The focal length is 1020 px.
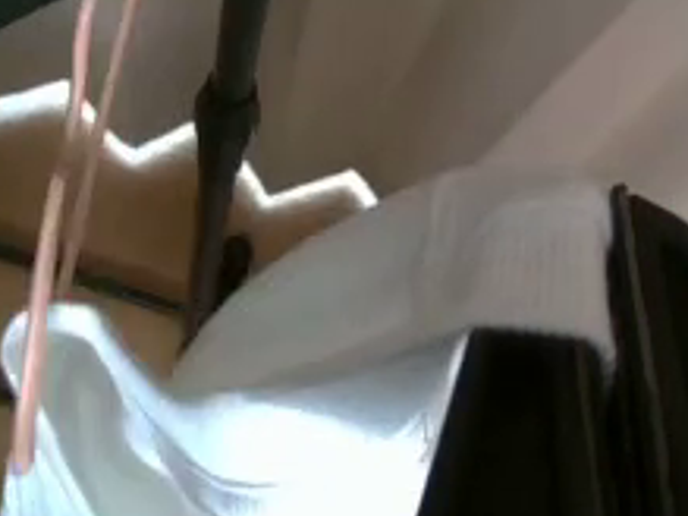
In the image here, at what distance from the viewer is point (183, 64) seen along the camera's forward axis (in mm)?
1185

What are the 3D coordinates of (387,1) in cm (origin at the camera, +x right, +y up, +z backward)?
(4.3, 23.1, -93.2)

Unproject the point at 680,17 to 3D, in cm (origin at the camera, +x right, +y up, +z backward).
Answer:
(26.7, 19.2, -78.0)

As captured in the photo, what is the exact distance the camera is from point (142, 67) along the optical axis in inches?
46.87

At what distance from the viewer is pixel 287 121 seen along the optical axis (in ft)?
3.760

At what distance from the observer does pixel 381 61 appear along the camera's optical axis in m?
1.056

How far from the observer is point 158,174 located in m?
1.398

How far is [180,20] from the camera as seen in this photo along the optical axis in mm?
1093

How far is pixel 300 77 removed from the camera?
3.420 ft

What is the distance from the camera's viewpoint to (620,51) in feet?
2.758

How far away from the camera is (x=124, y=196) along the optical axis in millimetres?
1381

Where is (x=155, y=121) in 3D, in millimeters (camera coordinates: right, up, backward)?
(-226, 170, -1332)
